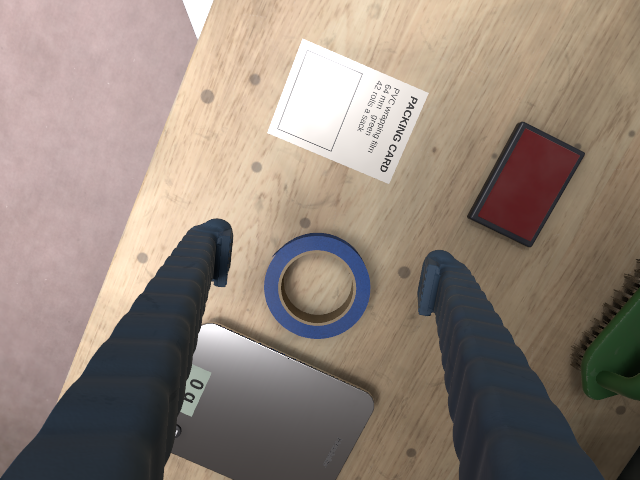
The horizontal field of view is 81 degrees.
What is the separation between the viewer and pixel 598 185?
15.63 inches

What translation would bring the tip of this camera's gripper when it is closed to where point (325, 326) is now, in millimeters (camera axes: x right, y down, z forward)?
(1, 73, 99)

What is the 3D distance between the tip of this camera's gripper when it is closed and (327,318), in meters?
0.13

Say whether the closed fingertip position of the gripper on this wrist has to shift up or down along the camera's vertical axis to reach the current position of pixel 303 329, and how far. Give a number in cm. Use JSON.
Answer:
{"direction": "down", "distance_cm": 7.7}

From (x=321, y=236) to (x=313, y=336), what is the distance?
109mm

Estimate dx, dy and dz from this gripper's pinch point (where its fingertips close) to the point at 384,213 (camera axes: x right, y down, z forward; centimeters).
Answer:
(6.5, -4.8, 10.4)

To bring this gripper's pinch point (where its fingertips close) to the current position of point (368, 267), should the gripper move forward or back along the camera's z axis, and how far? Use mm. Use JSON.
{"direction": "forward", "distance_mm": 114}

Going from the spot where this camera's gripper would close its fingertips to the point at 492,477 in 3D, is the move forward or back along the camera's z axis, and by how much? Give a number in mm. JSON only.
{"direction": "back", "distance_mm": 220}

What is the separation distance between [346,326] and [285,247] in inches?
4.21

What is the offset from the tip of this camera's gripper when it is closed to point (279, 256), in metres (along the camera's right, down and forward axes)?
(-0.047, -0.002, 0.088)

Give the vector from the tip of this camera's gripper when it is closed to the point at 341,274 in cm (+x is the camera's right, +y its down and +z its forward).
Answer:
(1.9, 1.9, 11.6)

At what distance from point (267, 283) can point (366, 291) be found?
0.10 metres

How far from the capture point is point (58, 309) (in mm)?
1386

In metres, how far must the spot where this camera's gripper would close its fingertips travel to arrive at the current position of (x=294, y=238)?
0.11

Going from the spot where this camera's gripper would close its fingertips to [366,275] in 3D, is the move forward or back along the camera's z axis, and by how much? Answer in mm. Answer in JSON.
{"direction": "forward", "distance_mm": 90}

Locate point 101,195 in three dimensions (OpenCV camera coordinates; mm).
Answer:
(-765, -156, 1316)

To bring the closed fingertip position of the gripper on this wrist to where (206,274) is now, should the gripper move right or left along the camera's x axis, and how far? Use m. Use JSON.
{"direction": "left", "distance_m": 0.064}

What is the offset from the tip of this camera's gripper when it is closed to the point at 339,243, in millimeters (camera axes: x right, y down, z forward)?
(15, -16, 85)

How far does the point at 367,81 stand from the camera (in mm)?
385

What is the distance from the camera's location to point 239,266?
419mm
